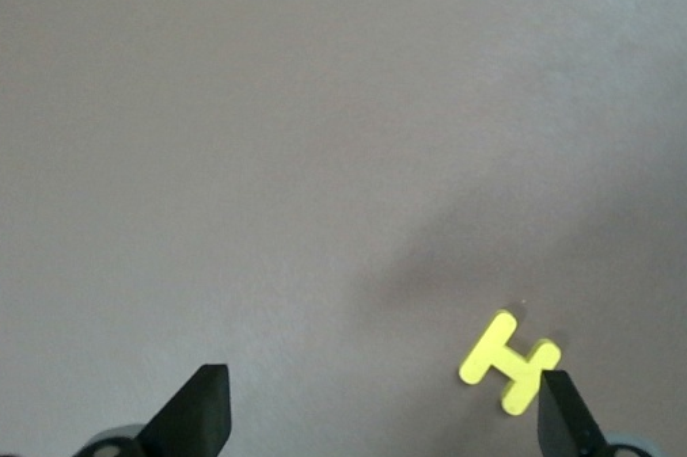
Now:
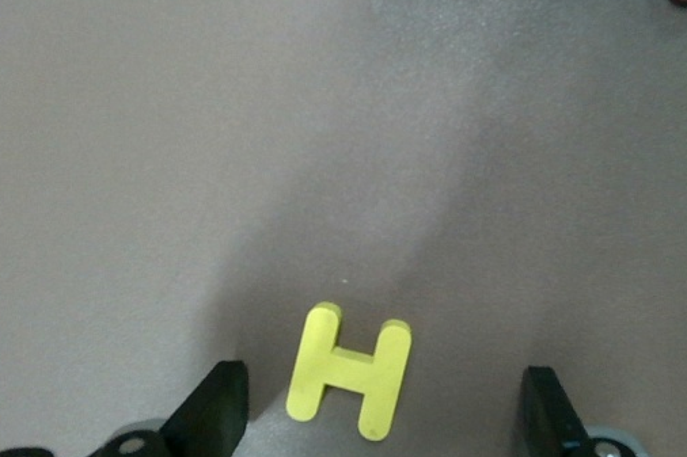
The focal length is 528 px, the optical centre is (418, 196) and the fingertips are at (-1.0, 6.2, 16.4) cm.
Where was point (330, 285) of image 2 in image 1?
[513, 299]
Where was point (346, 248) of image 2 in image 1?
[526, 276]
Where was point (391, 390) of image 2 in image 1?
[534, 385]
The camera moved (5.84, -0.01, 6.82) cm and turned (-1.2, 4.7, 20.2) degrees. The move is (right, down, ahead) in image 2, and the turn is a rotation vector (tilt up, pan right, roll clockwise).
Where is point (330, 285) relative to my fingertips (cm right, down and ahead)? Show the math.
In image 1: (513, 299)
Lens distortion: small
Corrected for the turn = (513, 299) rotated by (1.2, -4.7, -20.2) degrees = (497, 256)
Disparity in x = 497 - 330 = 167 px
Pixels from centre = 497 - 418 = 79 px
Depth = (focal length × move right - pixels from centre × move ahead) / disparity = (528 × 5.84 - 79 × 6.82) / 167 = (3083.52 - 538.78) / 167 = 2544.74 / 167 = 15.2 cm
Right of the camera = (x - centre x) × depth / focal length = (330 - 418) × 15.2 / 528 = -2.5 cm
Down from the camera = (y - centre y) × depth / focal length = (285 - 196) × 15.2 / 528 = 2.6 cm
Offset = (right, down, depth) - fingertips = (-2.5, 2.6, 15.2) - (-1.0, 6.2, 16.4) = (-1.5, -3.6, -1.2) cm
Between the fingers? no
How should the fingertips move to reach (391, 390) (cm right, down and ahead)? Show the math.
In image 1: (534, 385)
Lens distortion: small
Corrected for the turn = (534, 385) rotated by (1.2, -4.7, -20.2) degrees = (544, 327)
Disparity in x = 544 - 391 = 153 px
Pixels from centre = 544 - 418 = 126 px
Depth = (focal length × move right - pixels from centre × move ahead) / disparity = (528 × 5.84 - 126 × 6.82) / 153 = (3083.52 - 859.32) / 153 = 2224.2 / 153 = 14.5 cm
Right of the camera = (x - centre x) × depth / focal length = (391 - 418) × 14.5 / 528 = -0.7 cm
Down from the camera = (y - centre y) × depth / focal length = (390 - 196) × 14.5 / 528 = 5.3 cm
Offset = (right, down, depth) - fingertips = (-0.7, 5.3, 14.5) - (-1.0, 6.2, 16.4) = (0.3, -0.9, -1.9) cm
Between the fingers? maybe
